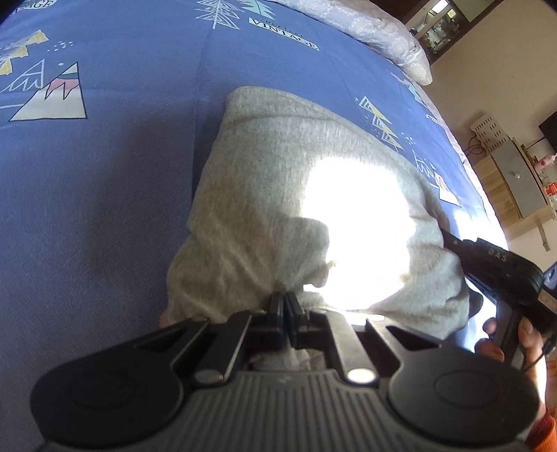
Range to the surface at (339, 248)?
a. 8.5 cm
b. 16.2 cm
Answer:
b
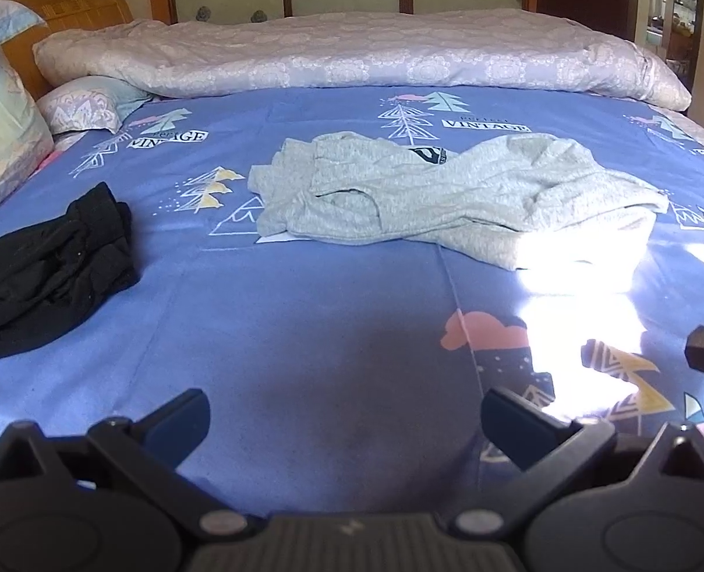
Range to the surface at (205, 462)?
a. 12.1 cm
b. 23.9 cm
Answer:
b
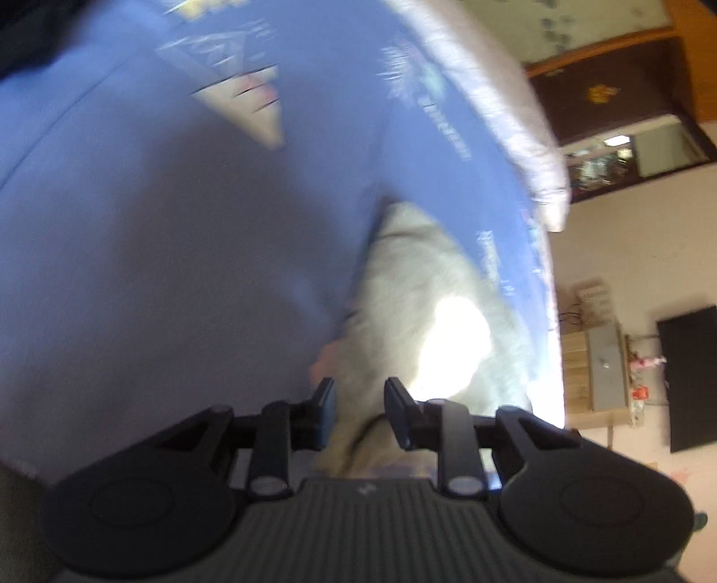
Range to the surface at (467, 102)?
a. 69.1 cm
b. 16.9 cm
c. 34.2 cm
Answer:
a
